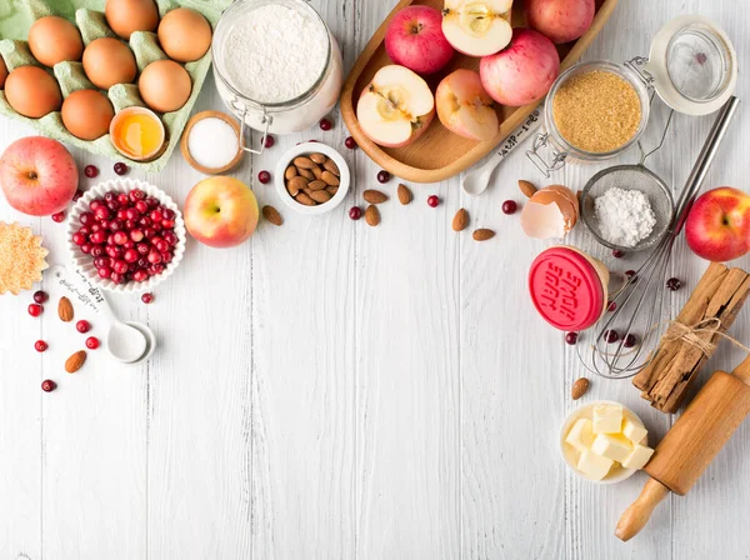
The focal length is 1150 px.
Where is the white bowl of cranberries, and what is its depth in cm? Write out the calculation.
Pixel: (125, 235)
Edge pixels: (68, 224), (184, 248)
Size in the image = √((184 - 68)² + (248 - 224)²) = 118 px
True size ≈ 10.5 cm
Distance = focal length · true size / size in the image = 1150 · 10.5 / 118 = 102.3 cm
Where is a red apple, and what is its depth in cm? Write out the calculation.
Pixel: (520, 69)
Edge pixels: (490, 94), (553, 44)
Size in the image = √((553 - 490)² + (94 - 44)²) = 80 px
True size ≈ 6.7 cm
Distance = focal length · true size / size in the image = 1150 · 6.7 / 80 = 96.3 cm
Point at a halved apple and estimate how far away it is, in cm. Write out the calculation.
Pixel: (395, 106)
Edge pixels: (380, 144), (410, 70)
Size in the image = √((410 - 380)² + (144 - 70)²) = 80 px
True size ≈ 6.8 cm
Distance = focal length · true size / size in the image = 1150 · 6.8 / 80 = 97.8 cm
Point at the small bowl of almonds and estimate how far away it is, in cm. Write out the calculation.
Pixel: (313, 178)
Edge pixels: (275, 174), (349, 183)
Size in the image = √((349 - 275)² + (183 - 174)²) = 75 px
True size ≈ 6.6 cm
Distance = focal length · true size / size in the image = 1150 · 6.6 / 75 = 101.2 cm
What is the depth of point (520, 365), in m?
1.040
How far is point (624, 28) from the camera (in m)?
1.032
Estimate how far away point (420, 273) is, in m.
1.043
